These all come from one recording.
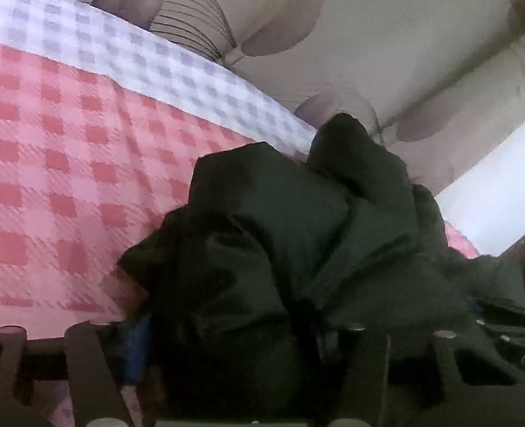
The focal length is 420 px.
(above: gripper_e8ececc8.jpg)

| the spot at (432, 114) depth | 50.6 cm |
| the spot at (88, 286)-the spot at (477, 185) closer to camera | the spot at (88, 286) |
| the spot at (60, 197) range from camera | 16.6 cm |
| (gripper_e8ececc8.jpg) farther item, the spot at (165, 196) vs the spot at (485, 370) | the spot at (165, 196) |
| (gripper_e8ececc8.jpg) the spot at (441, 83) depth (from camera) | 48.2 cm |
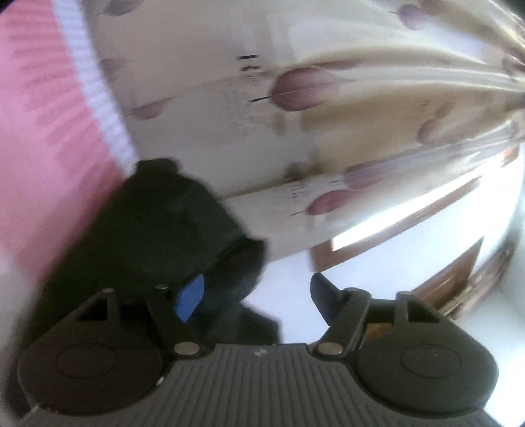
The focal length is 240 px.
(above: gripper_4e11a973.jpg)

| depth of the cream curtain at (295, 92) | 40.4 cm |
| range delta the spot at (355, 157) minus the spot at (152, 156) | 7.8 cm |
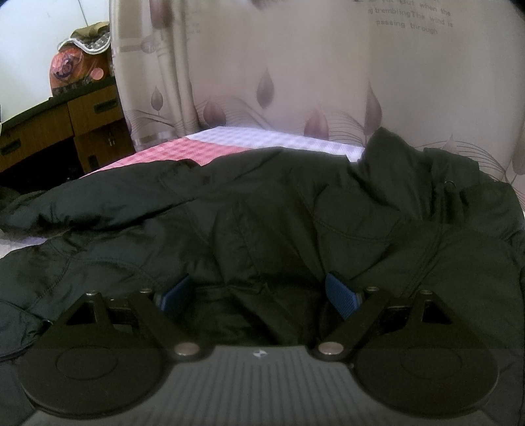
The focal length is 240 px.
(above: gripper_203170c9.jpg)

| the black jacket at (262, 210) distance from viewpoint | 19.7 cm |
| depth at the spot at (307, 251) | 17.1 cm |
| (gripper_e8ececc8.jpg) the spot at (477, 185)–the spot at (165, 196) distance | 71.2 cm |
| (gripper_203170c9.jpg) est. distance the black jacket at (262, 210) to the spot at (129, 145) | 89.1 cm |
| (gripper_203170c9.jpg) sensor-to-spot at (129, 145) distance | 85.4 cm |
